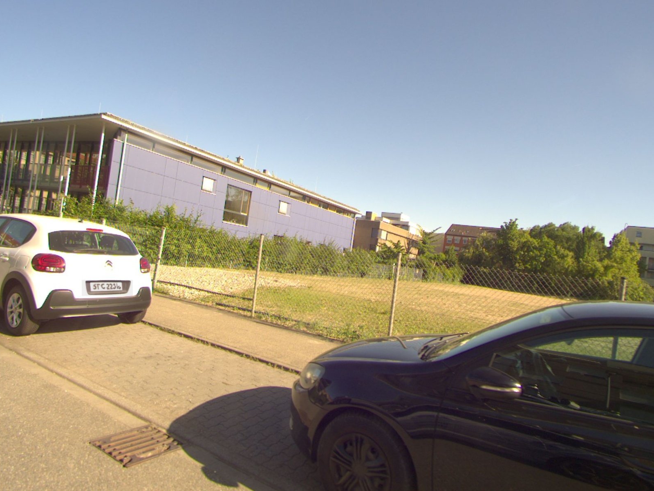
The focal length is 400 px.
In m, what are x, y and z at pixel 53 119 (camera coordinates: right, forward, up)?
(-17.03, 25.78, 7.55)

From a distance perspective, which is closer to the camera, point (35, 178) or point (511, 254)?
point (35, 178)

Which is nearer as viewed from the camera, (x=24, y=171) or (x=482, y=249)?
(x=24, y=171)

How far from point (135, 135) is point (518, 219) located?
5190 centimetres

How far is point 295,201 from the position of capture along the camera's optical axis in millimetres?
38118

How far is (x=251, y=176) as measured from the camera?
1299 inches

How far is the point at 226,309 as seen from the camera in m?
8.59

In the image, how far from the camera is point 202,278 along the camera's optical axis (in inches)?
480

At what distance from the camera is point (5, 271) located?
5.32m

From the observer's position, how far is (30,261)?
513 centimetres

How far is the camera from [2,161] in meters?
34.8

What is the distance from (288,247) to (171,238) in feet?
24.5

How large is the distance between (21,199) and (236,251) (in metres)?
24.7

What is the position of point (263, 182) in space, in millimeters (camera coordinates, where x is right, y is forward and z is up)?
(-5306, 34369, 5087)

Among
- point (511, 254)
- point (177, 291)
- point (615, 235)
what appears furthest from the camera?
point (615, 235)

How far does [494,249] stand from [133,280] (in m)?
59.7

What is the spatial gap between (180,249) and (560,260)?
5166 centimetres

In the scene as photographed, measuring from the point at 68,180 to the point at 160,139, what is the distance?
590cm

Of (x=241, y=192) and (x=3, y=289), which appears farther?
(x=241, y=192)

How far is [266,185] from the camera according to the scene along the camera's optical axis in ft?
114

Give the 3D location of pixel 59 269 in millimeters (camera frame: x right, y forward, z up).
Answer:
(-3383, 5173, -296)

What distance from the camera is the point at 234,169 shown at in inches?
1219

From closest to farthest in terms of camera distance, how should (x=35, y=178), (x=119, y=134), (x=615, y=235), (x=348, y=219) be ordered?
(x=119, y=134), (x=35, y=178), (x=348, y=219), (x=615, y=235)
